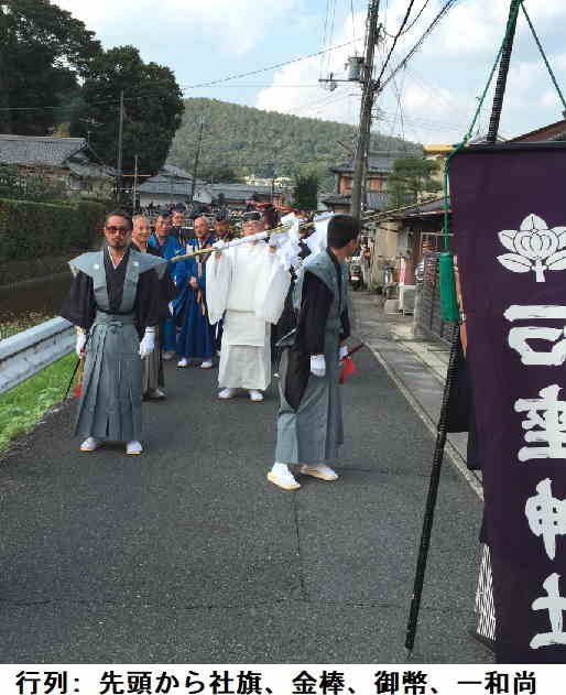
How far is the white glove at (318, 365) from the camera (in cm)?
543.8
